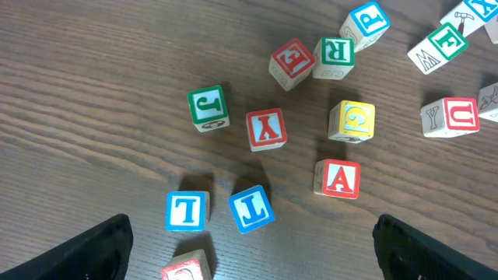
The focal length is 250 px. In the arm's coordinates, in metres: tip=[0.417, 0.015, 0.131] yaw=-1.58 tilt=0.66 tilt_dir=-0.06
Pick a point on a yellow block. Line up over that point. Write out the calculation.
Yellow block: at (356, 125)
Spot straight below the gripper: (242, 210)
Gap right in the image ~ 0.095 m
Gap up in the image ~ 0.071 m
Image right, in the arm's axes = (cos(yaw), sin(yaw)) = (cos(-1.58), sin(-1.58)) = (-0.009, -1.000)
Image up, in the arm's axes = (-sin(yaw), cos(yaw)) = (1.000, -0.009)
Move = gap right * image right + gap up * image up = 0.095 * (-0.009, -1.000) + 0.071 * (1.000, -0.009) = (0.070, -0.096) m
New position = tip + move = (0.417, 0.015) + (0.070, -0.096) = (0.487, -0.081) m
Distance to move = sqrt(0.070**2 + (-0.096)**2) = 0.119 m
Lined up before the move (within 0.02 m)? 0.119 >= 0.02, so no
